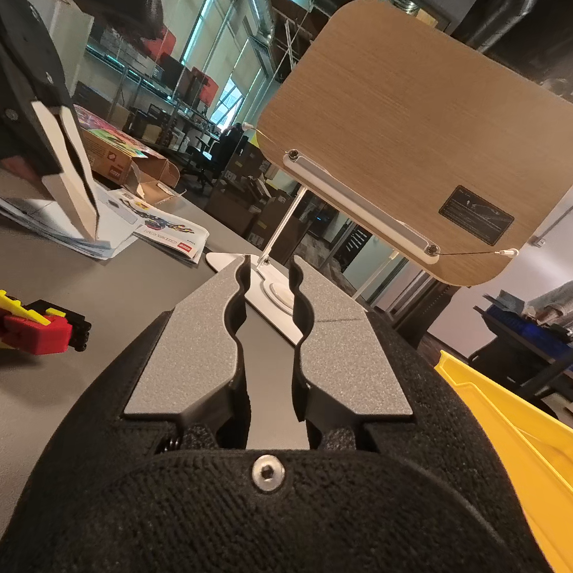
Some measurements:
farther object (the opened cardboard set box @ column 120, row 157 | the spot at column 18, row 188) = the opened cardboard set box @ column 120, row 157
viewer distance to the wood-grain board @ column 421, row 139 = 330mm
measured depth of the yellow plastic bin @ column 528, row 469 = 157mm
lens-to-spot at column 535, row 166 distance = 321mm
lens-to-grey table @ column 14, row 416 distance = 113mm
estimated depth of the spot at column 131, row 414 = 62mm
